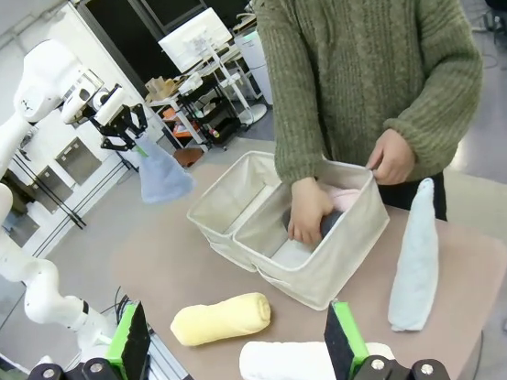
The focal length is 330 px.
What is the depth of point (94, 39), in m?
3.84
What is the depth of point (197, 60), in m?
3.31
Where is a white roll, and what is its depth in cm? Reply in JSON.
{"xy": [282, 365], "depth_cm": 53.9}
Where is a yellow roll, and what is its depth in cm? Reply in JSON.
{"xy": [242, 315], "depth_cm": 66.8}
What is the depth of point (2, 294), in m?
3.57
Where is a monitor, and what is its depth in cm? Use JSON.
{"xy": [207, 27], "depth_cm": 324.6}
